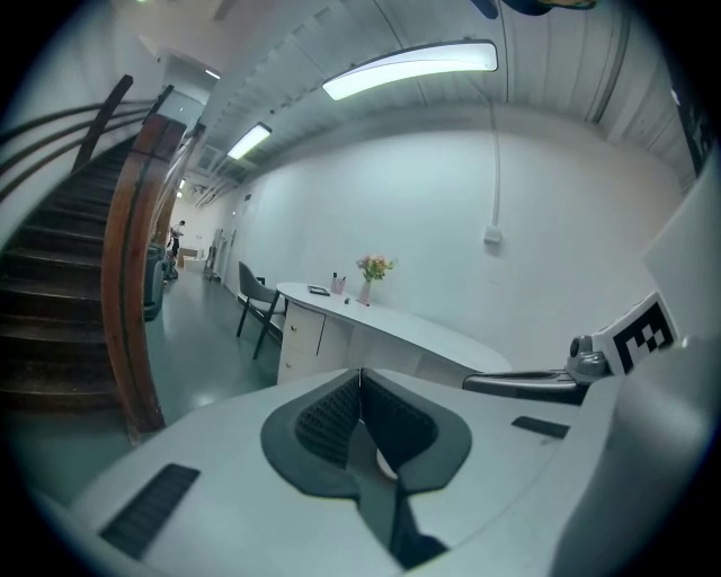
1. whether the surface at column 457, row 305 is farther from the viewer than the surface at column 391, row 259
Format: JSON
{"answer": false}
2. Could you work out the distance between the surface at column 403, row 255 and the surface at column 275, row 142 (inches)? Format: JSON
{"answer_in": 114.3}
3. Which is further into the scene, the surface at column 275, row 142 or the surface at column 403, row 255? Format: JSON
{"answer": "surface at column 275, row 142"}
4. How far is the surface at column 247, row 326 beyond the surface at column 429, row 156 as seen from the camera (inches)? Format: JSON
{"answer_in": 29.8}
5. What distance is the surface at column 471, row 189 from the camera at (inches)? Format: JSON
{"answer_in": 37.1}
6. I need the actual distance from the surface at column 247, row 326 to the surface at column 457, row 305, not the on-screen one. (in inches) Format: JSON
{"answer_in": 87.2}
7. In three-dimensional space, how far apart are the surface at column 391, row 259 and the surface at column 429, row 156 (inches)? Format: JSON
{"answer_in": 35.6}
